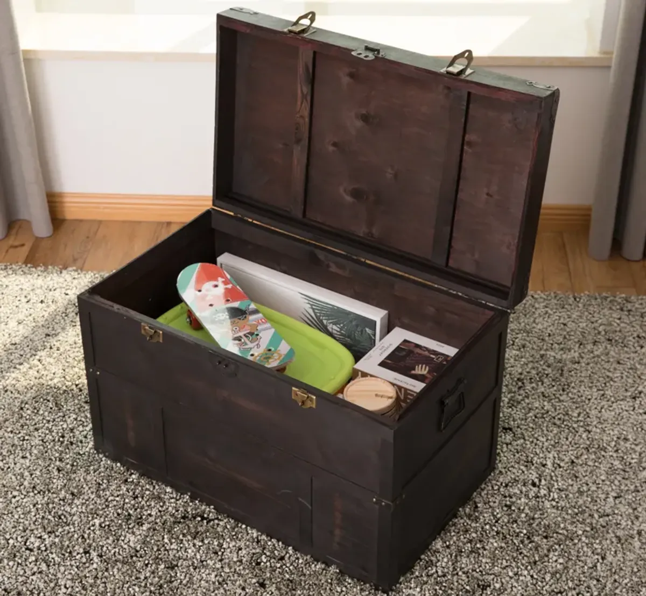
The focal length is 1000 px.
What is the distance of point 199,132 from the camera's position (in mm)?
2594

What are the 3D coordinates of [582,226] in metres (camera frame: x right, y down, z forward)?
(0.70, -0.19, 2.70)

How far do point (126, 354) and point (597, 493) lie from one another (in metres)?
0.90

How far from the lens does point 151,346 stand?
1669mm

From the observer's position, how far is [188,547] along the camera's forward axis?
5.69ft

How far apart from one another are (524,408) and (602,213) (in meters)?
0.69

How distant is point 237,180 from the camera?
6.34 feet

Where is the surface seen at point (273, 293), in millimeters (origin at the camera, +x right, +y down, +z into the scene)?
(-97, -9, 1969)

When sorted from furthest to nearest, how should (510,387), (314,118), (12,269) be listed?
1. (12,269)
2. (510,387)
3. (314,118)

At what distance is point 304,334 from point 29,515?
23.4 inches

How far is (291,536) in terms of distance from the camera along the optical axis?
1718 mm

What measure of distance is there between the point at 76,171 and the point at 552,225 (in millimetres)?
1291

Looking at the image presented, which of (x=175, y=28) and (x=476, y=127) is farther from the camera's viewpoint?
(x=175, y=28)

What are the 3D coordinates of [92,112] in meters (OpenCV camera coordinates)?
(-0.60, -0.48, 2.59)

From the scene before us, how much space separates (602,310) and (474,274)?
2.44 feet

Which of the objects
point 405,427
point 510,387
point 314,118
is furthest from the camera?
point 510,387

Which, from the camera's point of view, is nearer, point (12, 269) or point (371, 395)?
point (371, 395)

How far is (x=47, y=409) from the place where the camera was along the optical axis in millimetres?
2033

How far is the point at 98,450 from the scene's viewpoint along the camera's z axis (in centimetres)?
193

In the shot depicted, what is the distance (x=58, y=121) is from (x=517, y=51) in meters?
1.19

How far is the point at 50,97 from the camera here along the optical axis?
8.45ft

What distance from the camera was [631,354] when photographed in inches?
86.7

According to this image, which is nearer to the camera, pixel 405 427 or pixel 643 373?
pixel 405 427
